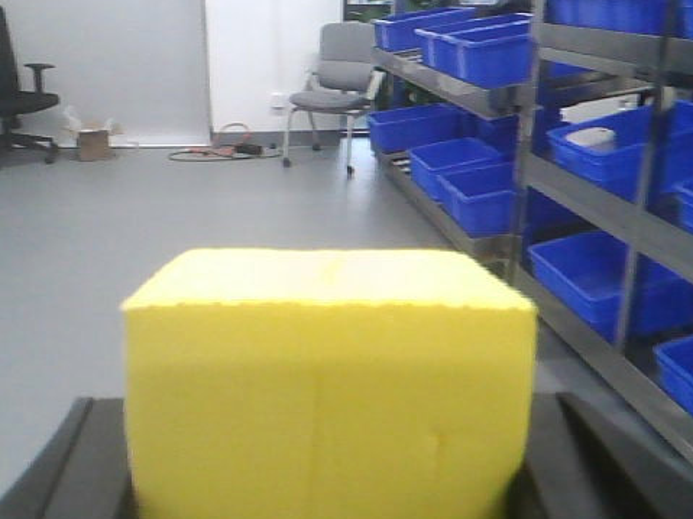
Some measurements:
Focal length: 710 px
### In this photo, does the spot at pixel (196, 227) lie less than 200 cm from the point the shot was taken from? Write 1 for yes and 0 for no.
0

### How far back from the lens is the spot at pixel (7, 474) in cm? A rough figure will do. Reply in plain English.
It's about 170 cm away.

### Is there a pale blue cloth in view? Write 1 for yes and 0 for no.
0

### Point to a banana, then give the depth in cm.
I can't see the banana here.

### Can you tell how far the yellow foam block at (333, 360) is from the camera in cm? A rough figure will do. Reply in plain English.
About 8 cm.

